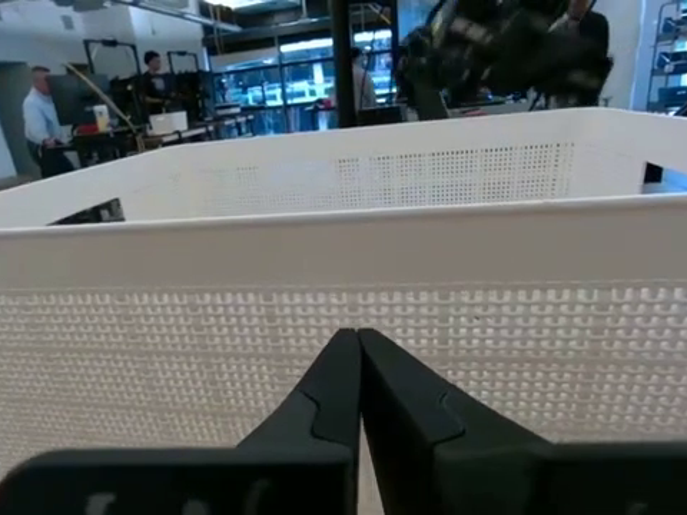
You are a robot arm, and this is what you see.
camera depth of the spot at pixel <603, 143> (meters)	0.338
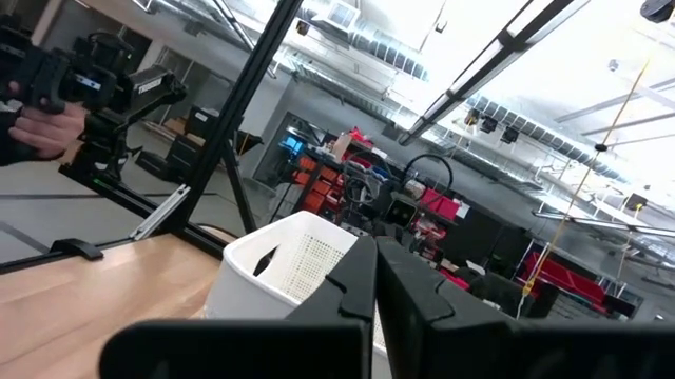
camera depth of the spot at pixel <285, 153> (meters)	4.435
